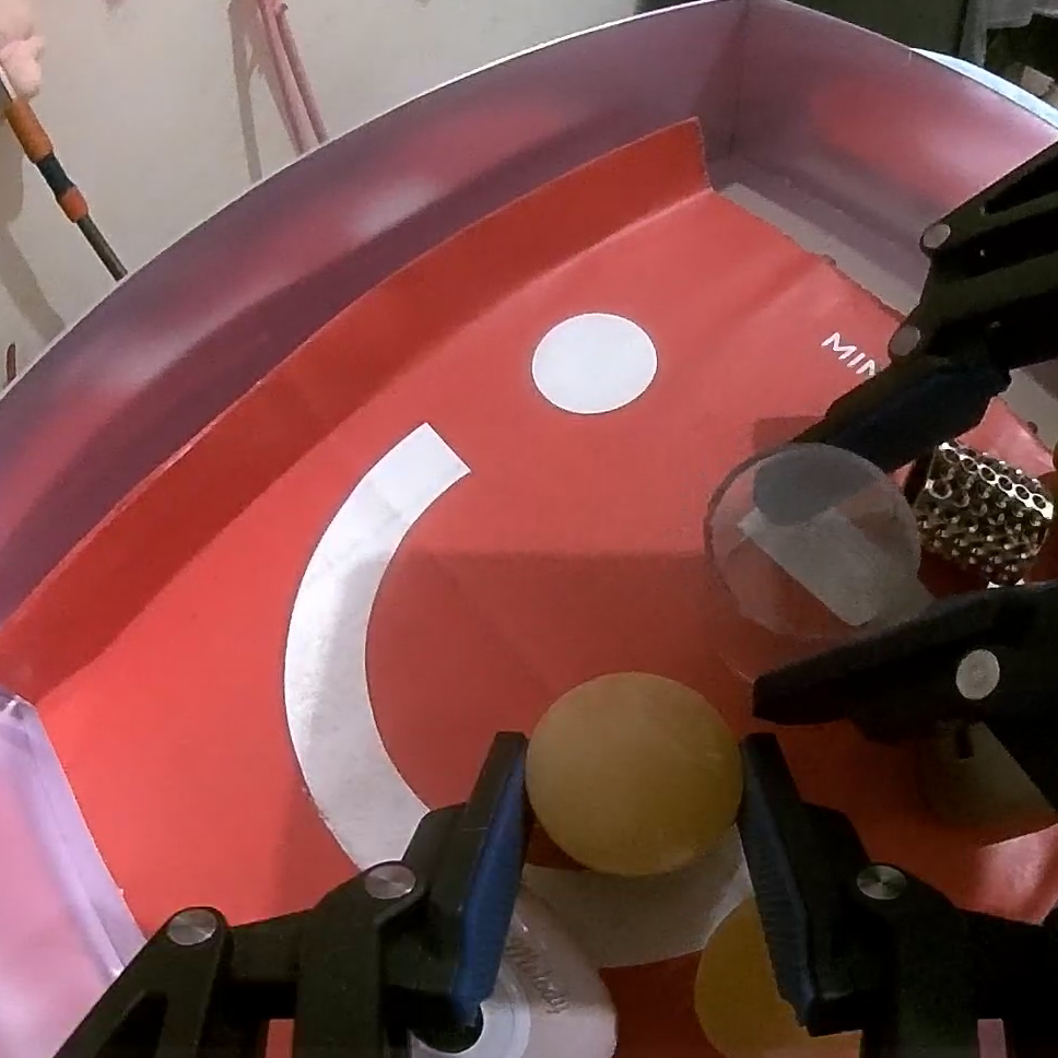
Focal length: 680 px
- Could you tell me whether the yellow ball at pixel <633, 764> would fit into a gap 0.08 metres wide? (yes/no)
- yes
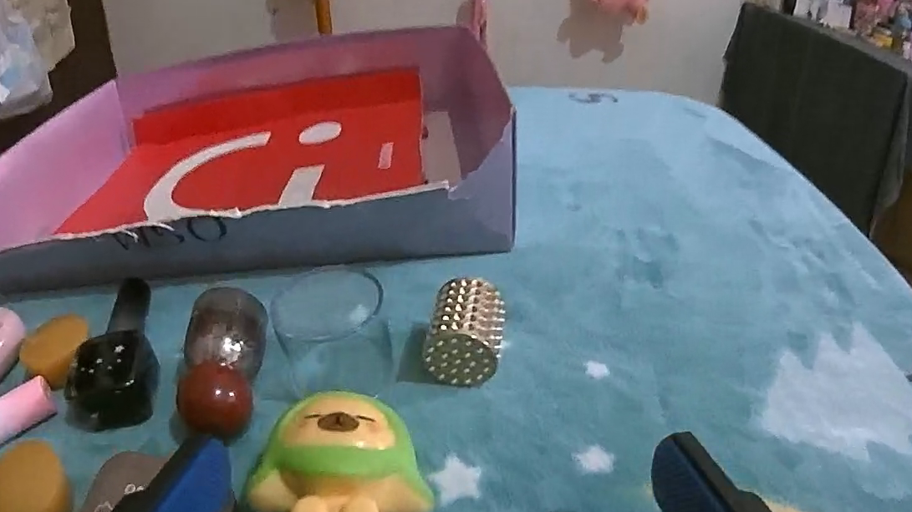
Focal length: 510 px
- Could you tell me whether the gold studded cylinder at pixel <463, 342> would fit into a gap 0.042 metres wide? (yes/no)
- yes
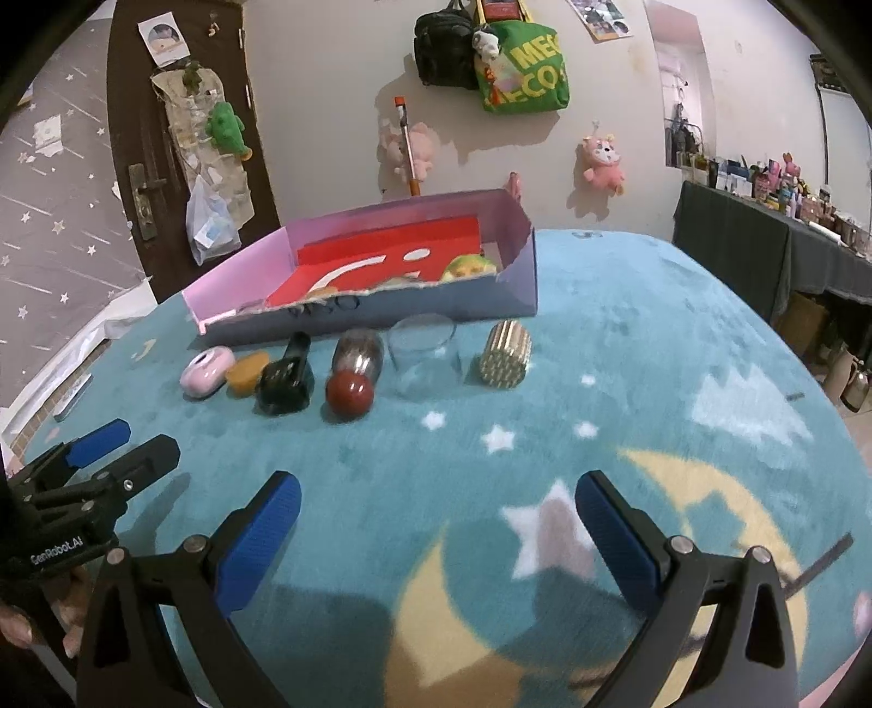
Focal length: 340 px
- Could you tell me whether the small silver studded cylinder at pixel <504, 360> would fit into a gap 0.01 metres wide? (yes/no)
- no
